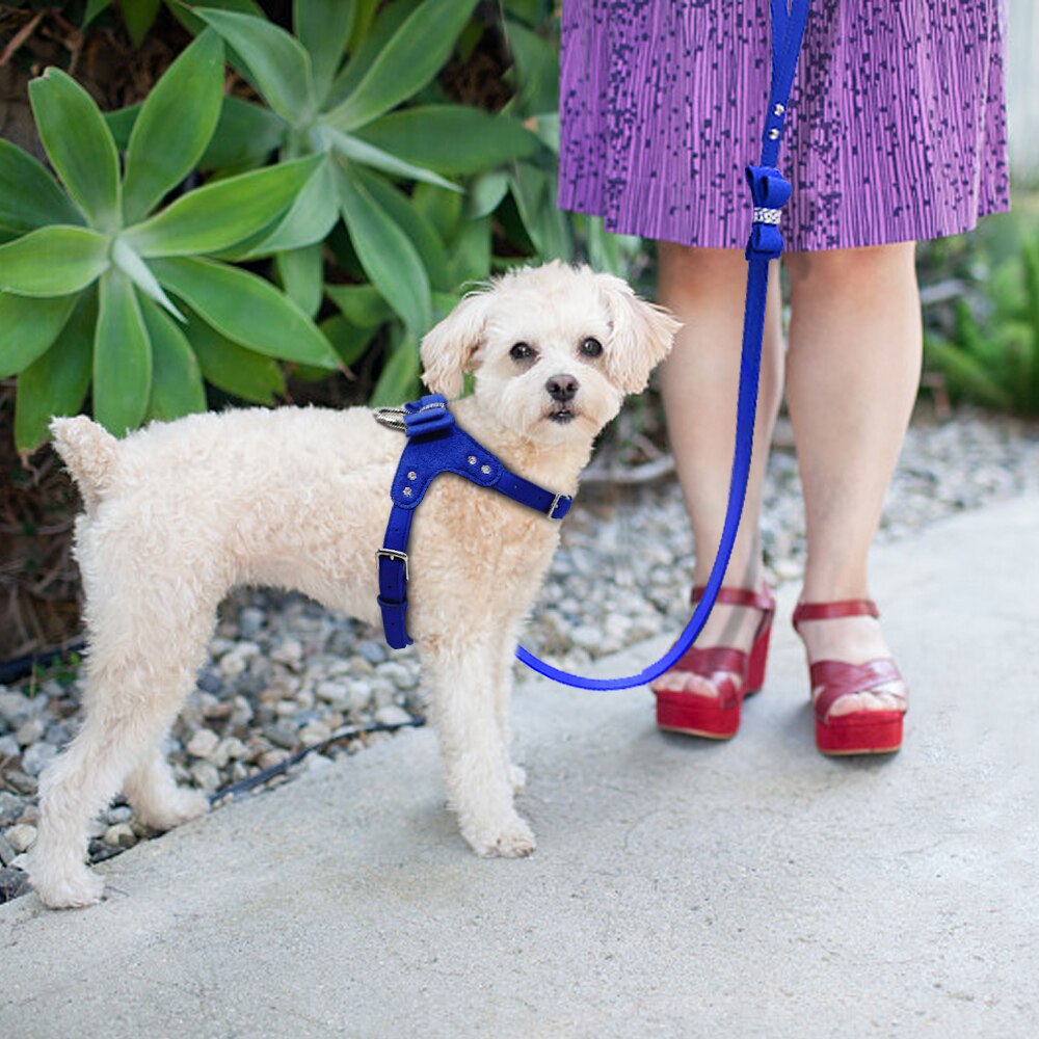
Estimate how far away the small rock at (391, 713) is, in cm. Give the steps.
Endpoints: (374, 716), (412, 716)
Real span ~ 8.4 cm
Apparent span = 412 - 374 = 38 px
Focal length ~ 1240 px
Distance from the camera = focal length * real span / apparent span = 1240 * 8.4 / 38 = 274.1 cm
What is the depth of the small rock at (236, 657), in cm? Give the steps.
Endpoints: (221, 675), (255, 643)
Real span ~ 11.4 cm
Apparent span = sqrt((255 - 221)**2 + (675 - 643)**2) = 47 px
Distance from the camera = focal length * real span / apparent span = 1240 * 11.4 / 47 = 300.8 cm
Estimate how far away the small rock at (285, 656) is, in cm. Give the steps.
Endpoints: (270, 654), (303, 654)
Real span ~ 8.0 cm
Apparent span = 303 - 270 = 33 px
Distance from the camera = focal length * real span / apparent span = 1240 * 8.0 / 33 = 300.6 cm
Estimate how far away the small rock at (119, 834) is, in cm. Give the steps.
Endpoints: (102, 837), (137, 837)
Real span ~ 6.4 cm
Apparent span = 137 - 102 = 35 px
Distance from the camera = focal length * real span / apparent span = 1240 * 6.4 / 35 = 226.7 cm
